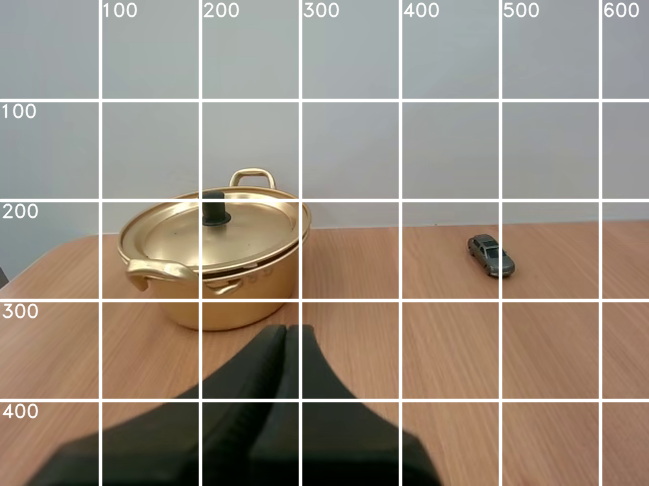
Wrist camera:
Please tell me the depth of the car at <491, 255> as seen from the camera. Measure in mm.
408 millimetres
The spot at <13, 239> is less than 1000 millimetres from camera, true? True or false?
true
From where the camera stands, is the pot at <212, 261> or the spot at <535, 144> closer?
the pot at <212, 261>
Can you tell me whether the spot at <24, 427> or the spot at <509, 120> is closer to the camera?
the spot at <24, 427>
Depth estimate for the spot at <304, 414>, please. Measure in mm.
65 millimetres
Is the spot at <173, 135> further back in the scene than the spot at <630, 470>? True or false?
true
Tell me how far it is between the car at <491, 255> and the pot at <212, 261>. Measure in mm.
278 millimetres
